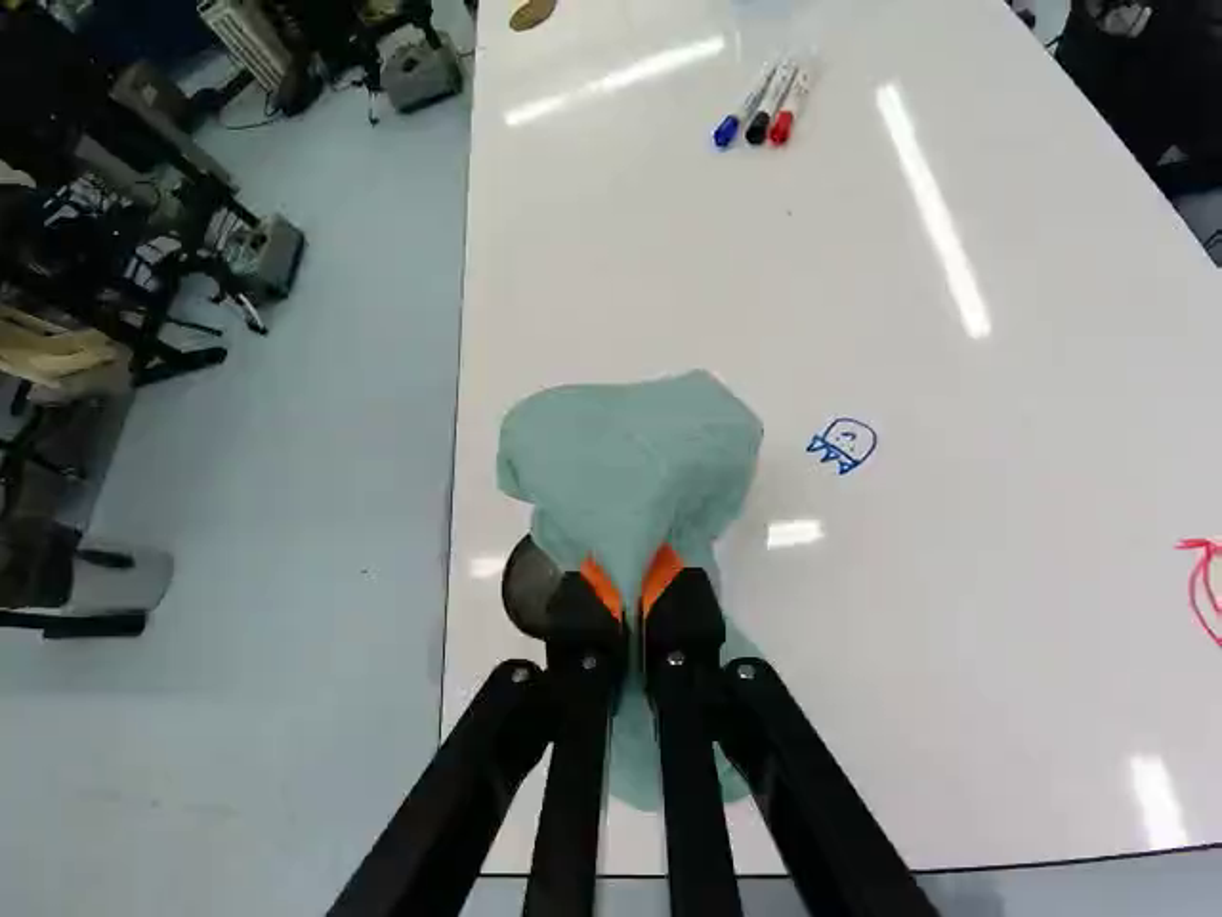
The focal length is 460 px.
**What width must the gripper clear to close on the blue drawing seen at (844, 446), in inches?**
1.5 inches.

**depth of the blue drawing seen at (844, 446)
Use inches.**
13.0 inches.

